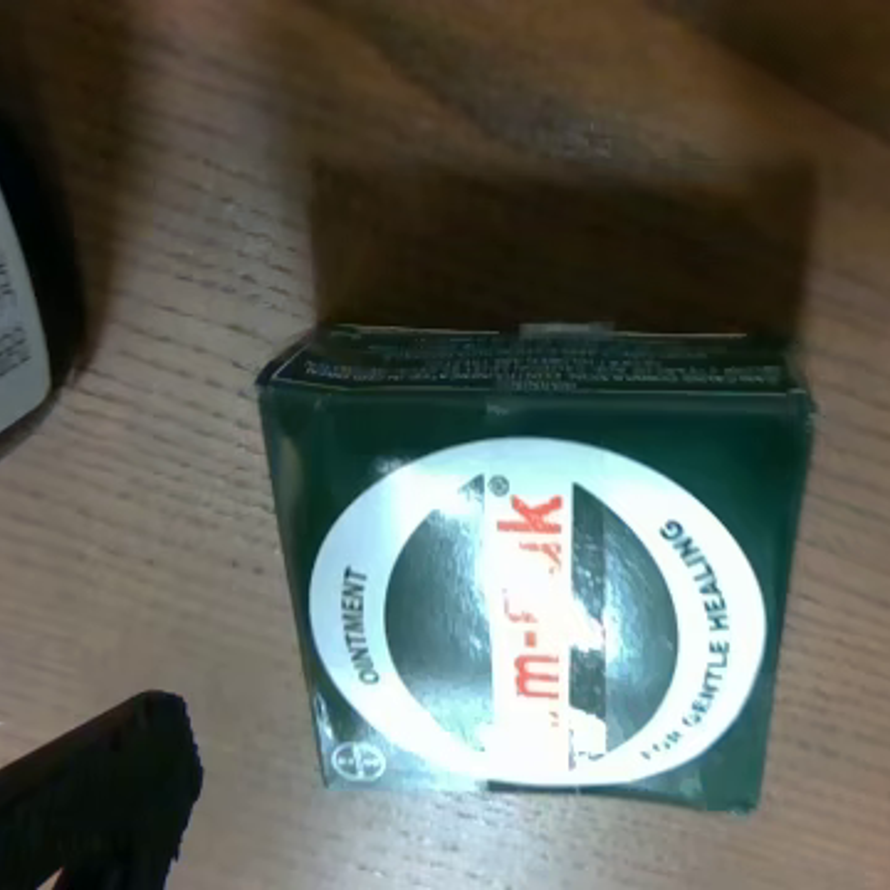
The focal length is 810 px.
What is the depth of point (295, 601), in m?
0.098
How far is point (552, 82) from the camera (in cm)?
9.2
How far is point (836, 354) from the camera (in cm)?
10.6
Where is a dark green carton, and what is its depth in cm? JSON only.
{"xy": [540, 483], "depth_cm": 8.7}
